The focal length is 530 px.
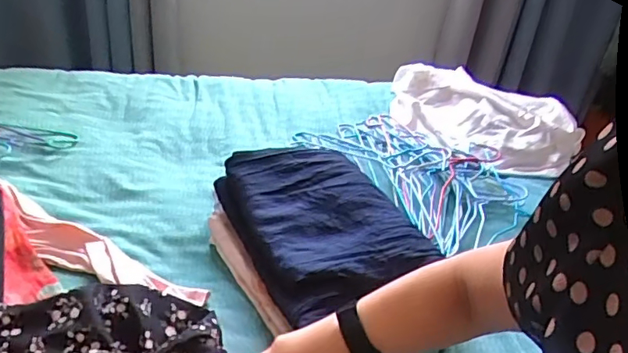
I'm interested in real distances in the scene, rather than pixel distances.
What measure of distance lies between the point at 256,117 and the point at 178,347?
0.667 meters

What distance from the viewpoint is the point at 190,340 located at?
0.618 metres

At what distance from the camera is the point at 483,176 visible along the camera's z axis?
101.1cm

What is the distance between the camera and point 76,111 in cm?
110.4

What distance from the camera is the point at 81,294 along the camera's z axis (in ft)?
2.101

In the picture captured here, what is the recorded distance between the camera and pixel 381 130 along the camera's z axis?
44.84 inches

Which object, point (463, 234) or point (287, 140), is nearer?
point (463, 234)

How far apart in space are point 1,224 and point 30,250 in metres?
0.074

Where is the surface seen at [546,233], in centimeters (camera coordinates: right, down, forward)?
(14.1, 3.5, 31.9)

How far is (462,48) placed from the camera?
2.034 m

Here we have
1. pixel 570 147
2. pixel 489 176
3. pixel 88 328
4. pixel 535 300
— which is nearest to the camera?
pixel 535 300

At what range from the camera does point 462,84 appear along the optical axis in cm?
128.5

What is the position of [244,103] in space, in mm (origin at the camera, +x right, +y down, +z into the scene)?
(-164, -171, 1228)

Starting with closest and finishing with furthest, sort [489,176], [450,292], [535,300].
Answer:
1. [535,300]
2. [450,292]
3. [489,176]

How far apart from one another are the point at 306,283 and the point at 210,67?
2.025 metres

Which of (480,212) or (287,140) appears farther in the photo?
(287,140)

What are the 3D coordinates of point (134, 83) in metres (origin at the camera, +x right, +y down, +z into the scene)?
(-0.428, -0.223, 1.253)

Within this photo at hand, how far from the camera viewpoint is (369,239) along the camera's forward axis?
0.729 meters

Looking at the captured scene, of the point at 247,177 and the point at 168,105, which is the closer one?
the point at 247,177

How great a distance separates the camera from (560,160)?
111.0 centimetres

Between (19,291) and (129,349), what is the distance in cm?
19.0

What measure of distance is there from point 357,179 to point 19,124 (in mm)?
683

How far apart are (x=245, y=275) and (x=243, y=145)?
1.344ft
